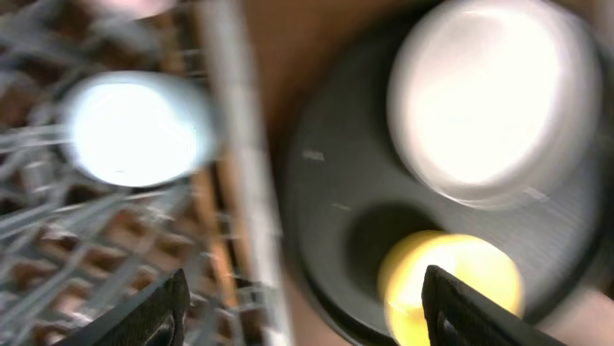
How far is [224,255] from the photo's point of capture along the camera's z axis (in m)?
0.26

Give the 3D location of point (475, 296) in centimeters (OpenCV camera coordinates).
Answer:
(3.9, 2.9, 7.2)

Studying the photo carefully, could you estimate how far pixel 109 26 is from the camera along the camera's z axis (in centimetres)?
22.9

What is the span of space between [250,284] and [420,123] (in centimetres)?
21.0

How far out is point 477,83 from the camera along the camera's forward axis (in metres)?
0.29

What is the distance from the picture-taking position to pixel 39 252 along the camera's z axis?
24.4 cm

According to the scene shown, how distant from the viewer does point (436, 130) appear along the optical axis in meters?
0.29

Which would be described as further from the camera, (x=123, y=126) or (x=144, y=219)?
(x=144, y=219)

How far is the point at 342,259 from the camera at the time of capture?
297 millimetres

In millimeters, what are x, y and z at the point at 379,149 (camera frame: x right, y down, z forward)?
(66, -22, 285)

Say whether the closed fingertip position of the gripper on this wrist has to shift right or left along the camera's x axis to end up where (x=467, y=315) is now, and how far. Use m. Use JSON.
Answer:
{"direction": "right", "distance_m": 0.037}

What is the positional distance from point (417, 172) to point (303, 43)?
0.497 ft

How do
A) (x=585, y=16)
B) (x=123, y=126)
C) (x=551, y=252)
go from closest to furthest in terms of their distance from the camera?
1. (x=123, y=126)
2. (x=585, y=16)
3. (x=551, y=252)

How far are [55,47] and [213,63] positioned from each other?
11.7cm

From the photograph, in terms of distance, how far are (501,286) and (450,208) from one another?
8.2 centimetres

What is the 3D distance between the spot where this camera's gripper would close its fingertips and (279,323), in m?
0.11

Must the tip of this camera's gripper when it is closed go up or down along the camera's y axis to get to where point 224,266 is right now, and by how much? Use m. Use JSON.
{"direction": "down", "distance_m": 0.043}

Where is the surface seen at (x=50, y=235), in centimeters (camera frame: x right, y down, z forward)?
(-21.1, 5.1, 25.3)

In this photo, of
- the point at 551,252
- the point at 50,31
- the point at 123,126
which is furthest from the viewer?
the point at 551,252

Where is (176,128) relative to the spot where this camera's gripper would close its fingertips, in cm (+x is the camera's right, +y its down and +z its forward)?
(-6.5, -5.6, 6.2)

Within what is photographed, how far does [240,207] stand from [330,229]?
0.283ft

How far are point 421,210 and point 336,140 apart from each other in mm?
110

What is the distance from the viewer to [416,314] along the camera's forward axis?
0.27 metres

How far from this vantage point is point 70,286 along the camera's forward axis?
0.26 metres

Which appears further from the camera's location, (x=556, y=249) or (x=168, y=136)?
(x=556, y=249)

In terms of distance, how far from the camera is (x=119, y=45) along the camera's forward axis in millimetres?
237

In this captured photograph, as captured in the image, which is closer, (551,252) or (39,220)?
(39,220)
